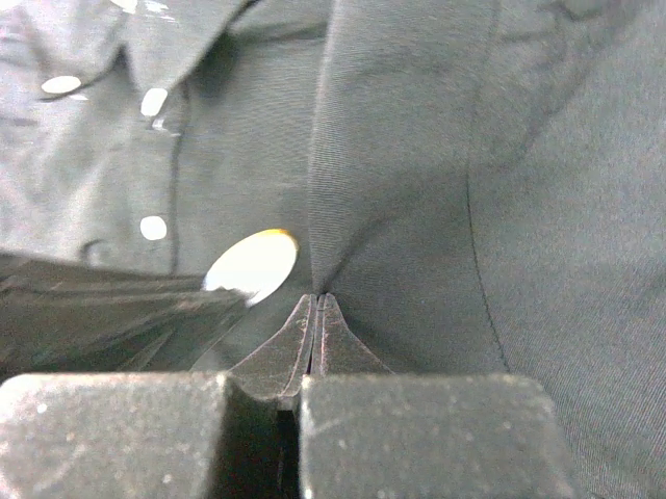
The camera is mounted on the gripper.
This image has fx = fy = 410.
How far off is the spot at pixel x=629, y=269 from whoever took this picture in mm? Format: JSON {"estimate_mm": 115}
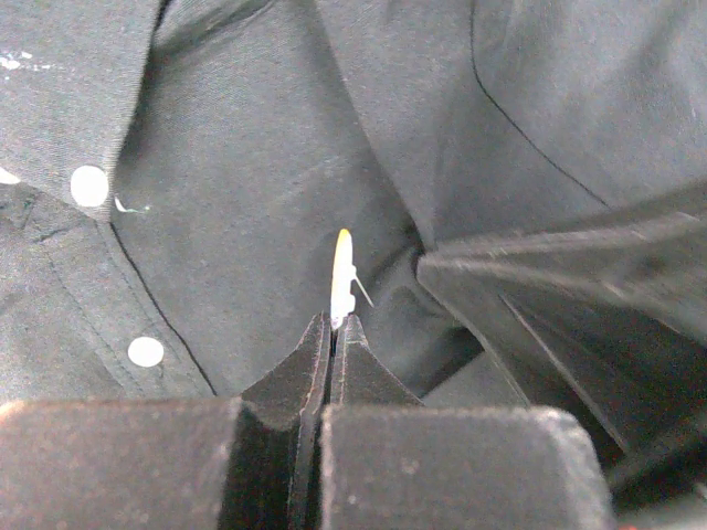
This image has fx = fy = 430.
How far off is the spot at pixel x=683, y=445 from whoever took this picture in mm? Format: JSON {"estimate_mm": 70}
